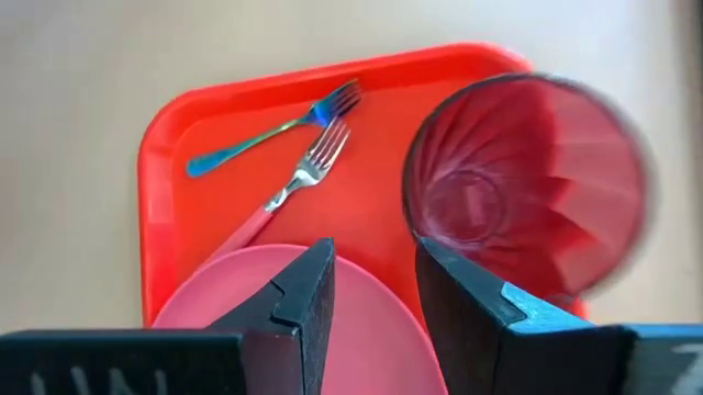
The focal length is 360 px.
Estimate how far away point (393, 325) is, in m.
0.270
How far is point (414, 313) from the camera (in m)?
0.292
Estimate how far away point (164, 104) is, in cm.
35.8
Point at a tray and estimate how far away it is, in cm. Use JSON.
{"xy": [193, 210], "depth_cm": 34.0}
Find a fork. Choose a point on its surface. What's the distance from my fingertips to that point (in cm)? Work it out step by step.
Where the fingertips would meet: at (382, 258), depth: about 10.9 cm
Fork: at (335, 104), depth: about 31.1 cm
Forward = object depth - fingertip depth = 31.1 - 10.9 = 20.2 cm
Right of the fingertips: about -2.1 cm
Down from the fingertips: about -9.9 cm
Distance = sqrt(forward^2 + right^2 + down^2) = sqrt(20.2^2 + (-2.1)^2 + (-9.9)^2) = 22.6 cm
